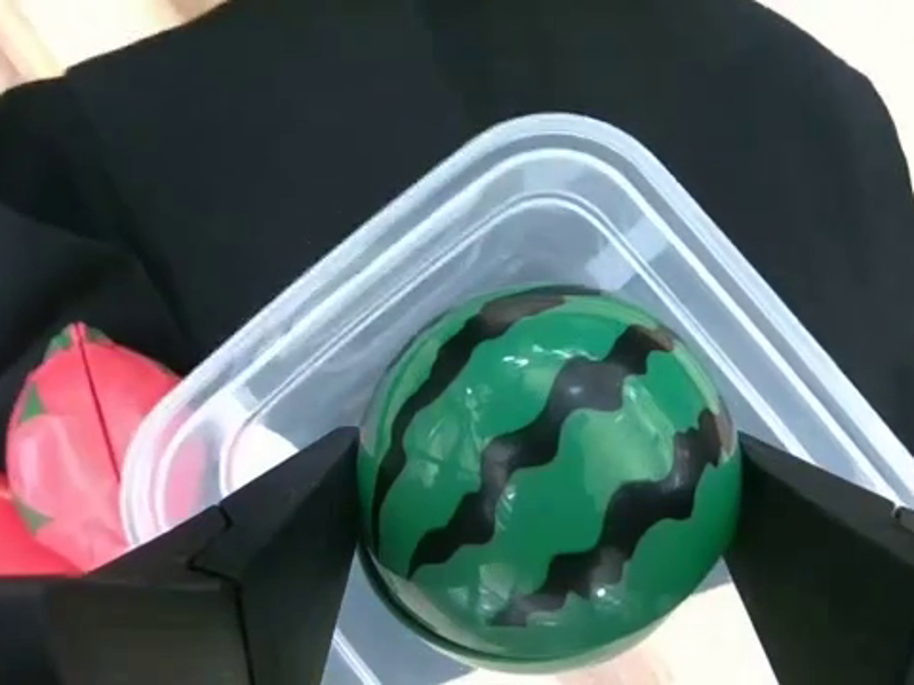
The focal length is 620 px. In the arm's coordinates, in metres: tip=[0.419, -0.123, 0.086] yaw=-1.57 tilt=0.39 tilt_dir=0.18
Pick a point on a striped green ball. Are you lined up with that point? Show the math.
Striped green ball: at (547, 457)
Going straight down, the gripper lands at: (547, 452)
Offset right in the image ≈ 0.000 m
Offset up in the image ≈ 0.003 m
Image right, in the arm's axes = (cos(yaw), sin(yaw)) = (cos(-1.57), sin(-1.57)) = (0.001, -1.000)
Image up, in the arm's axes = (-sin(yaw), cos(yaw)) = (1.000, 0.001)
Move = offset right × image right + offset up × image up = 0.000 × (0.001, -1.000) + 0.003 × (1.000, 0.001) = (0.003, 0.000) m
New position = tip + move = (0.419, -0.123) + (0.003, 0.000) = (0.422, -0.123) m
Distance to move = √(0.003² + 0.000²) = 0.003 m
Lined up (within 0.02 m)? 0.003 < 0.02, so yes
